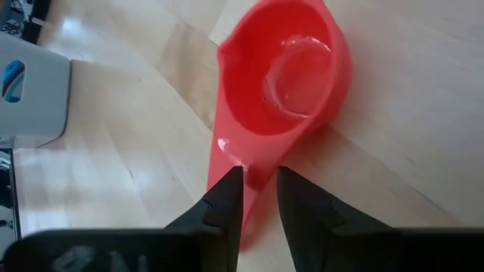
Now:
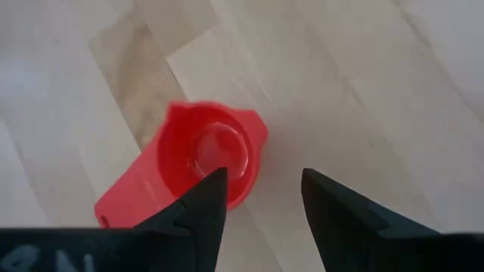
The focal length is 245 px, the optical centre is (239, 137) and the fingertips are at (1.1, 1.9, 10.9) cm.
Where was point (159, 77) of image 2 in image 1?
[207, 56]
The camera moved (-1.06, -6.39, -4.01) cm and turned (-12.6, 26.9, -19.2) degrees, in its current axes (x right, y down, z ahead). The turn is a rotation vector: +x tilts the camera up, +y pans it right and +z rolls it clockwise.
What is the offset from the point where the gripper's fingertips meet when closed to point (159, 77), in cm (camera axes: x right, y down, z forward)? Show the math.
Match in image 1: (207, 56)
Lens distortion: small
With the camera's turn undone = (207, 56) rotated by (12.6, -26.9, 19.2) degrees = (113, -62)
Parallax in y = -62 - 77 = -139 px
Pixels from centre = -62 - 137 = -199 px
Depth = (focal length * move down - pixels from centre * move ahead) / parallax = (245 * (-6.39) - (-199) * (-4.01)) / (-139) = (-1565.55 - 797.99) / (-139) = -2363.54 / (-139) = 17.0 cm
Right of the camera = (x - centre x) * depth / focal length = (159 - 239) * 17.0 / 245 = -5.6 cm
Down from the camera = (y - centre y) * depth / focal length = (77 - 137) * 17.0 / 245 = -4.2 cm
Offset = (right, down, depth) - fingertips = (-5.6, -4.2, 17.0) - (1.1, 1.9, 10.9) = (-6.7, -6.1, 6.1) cm
Between the fingers? no
